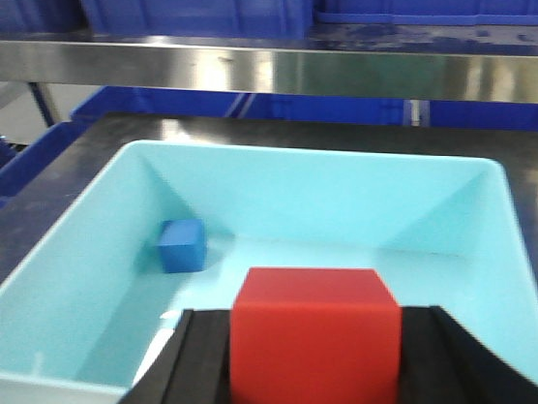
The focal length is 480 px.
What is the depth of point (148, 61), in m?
0.633
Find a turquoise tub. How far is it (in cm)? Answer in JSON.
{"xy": [91, 307], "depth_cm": 35.9}
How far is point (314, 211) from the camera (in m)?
0.434
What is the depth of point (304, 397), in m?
0.095
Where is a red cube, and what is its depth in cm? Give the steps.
Pixel: (314, 332)
Opposite edges: (230, 363), (399, 363)
Size in the image = 399 − 230 = 169 px
True size ≈ 3.2 cm
Distance from the camera = focal length × true size / size in the image = 480 × 3.2 / 169 = 9.1 cm
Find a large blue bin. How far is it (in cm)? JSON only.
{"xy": [397, 8], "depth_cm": 71.0}
